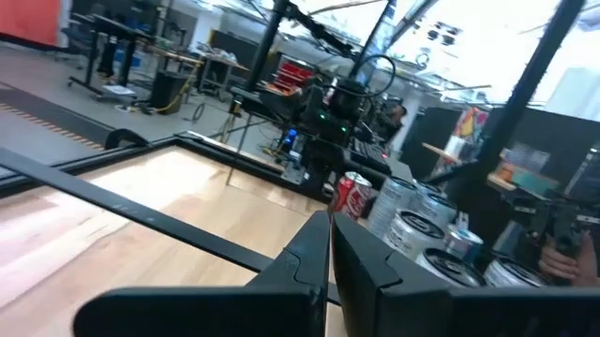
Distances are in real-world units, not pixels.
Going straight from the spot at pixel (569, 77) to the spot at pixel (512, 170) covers 1.940 m.
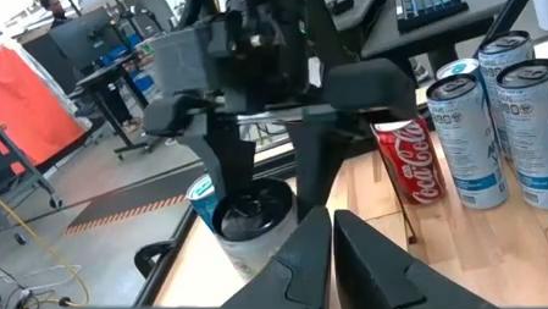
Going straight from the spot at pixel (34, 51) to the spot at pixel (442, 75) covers 6.168 m.
